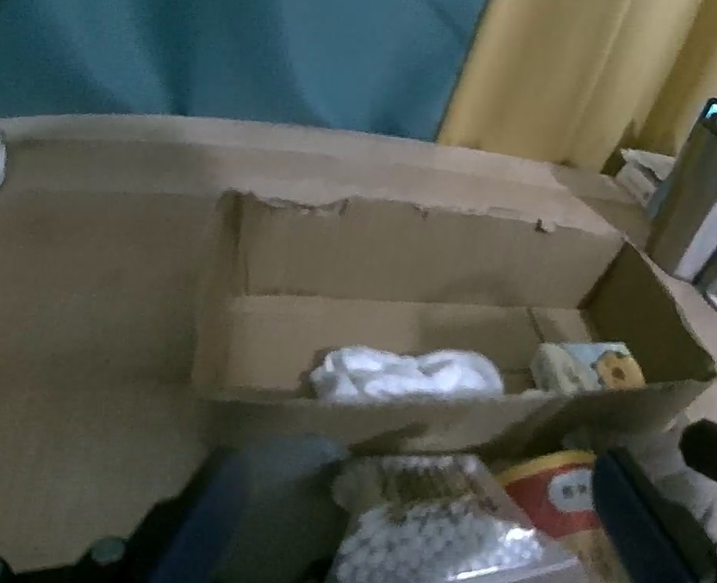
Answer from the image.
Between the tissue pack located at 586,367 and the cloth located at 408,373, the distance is 10.7 cm.
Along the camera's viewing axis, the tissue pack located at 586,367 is 23.9 cm out.
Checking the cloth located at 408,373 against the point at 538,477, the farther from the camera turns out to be the cloth located at 408,373.
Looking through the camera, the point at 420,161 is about 48.1 cm away.
